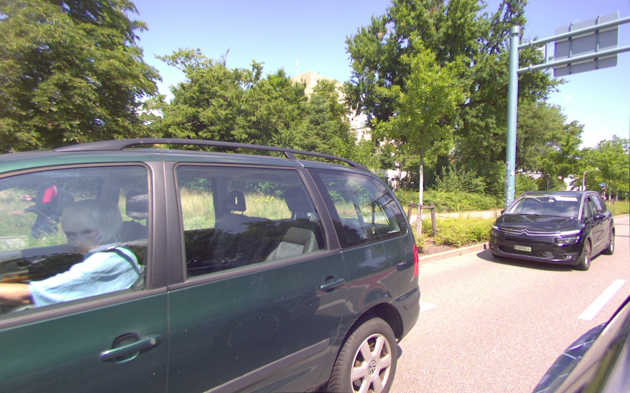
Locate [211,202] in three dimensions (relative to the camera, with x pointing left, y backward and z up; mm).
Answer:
(509, -1673, -50)

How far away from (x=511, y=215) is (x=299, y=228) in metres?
6.07

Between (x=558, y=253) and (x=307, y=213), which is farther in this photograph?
(x=558, y=253)

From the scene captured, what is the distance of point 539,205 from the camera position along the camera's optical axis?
8560 millimetres

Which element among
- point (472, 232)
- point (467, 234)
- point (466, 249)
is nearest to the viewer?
point (466, 249)

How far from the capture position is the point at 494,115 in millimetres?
22902

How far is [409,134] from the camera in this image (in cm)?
894

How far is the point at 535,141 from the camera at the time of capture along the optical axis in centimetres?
3309

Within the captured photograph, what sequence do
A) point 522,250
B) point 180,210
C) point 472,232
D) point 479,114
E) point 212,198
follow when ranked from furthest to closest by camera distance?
point 479,114
point 472,232
point 522,250
point 180,210
point 212,198

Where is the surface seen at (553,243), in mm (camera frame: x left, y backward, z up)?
(-4827, -6479, -970)

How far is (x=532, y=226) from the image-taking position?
676 cm

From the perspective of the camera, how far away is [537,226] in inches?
264

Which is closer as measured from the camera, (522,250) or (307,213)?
(307,213)

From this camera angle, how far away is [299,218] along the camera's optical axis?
379cm

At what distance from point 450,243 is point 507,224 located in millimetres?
1764

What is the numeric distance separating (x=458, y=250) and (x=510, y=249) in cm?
134

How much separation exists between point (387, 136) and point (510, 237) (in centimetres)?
382

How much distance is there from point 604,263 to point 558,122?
127ft

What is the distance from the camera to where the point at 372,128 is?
9.00m

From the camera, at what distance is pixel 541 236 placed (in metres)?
6.65

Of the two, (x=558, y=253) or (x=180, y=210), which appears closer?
(x=180, y=210)

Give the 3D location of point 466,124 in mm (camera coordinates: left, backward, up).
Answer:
(-12863, -26964, 5454)

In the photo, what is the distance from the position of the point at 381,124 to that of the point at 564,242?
4.62 m
